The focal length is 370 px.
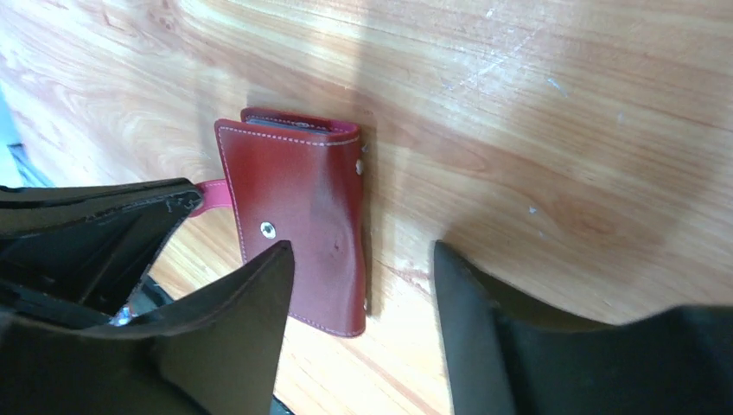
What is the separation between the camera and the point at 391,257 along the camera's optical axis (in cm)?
17.0

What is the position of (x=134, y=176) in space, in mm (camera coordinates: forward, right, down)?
(318, -197, -25)

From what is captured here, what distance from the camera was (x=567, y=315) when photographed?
7.4 centimetres

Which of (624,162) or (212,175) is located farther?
(212,175)

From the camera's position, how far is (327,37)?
0.145 metres

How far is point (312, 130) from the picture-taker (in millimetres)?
156

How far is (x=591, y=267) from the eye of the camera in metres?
0.118

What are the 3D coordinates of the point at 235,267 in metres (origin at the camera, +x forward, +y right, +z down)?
(0.111, -0.038, 0.019)

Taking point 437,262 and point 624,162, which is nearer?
point 624,162

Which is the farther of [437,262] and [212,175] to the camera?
[212,175]

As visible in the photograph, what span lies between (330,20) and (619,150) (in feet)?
0.354

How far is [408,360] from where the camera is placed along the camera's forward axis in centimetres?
19.1

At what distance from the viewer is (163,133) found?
0.842 feet

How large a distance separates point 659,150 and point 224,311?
12.2 centimetres

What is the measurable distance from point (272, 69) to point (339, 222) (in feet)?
0.253

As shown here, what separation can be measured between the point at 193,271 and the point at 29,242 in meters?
0.172

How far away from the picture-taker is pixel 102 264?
182mm

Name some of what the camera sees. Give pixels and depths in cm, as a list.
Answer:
- card holder [297, 234]: 17.4 cm
